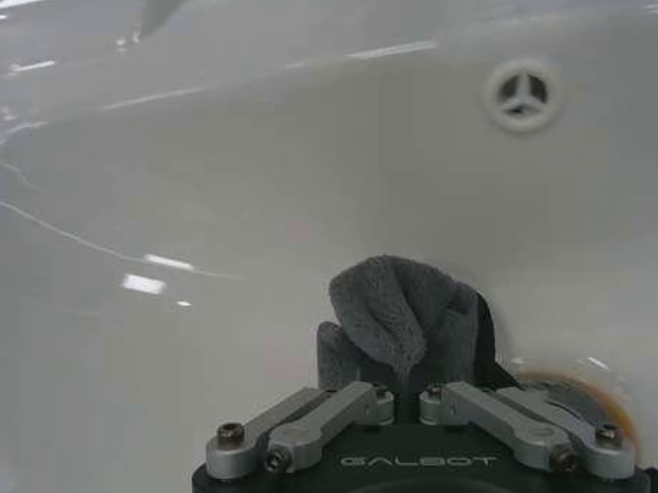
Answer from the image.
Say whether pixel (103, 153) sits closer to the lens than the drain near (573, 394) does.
No.
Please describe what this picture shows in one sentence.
A robotic gripper holds a soft grey cloth inside a glossy white basin that has a round overflow hole.
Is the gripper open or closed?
The gripper appears to be closed, with its jaws brought together on the item it holds.
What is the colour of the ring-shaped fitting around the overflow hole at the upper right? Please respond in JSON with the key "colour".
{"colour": "white"}
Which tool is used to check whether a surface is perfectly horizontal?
A spirit level
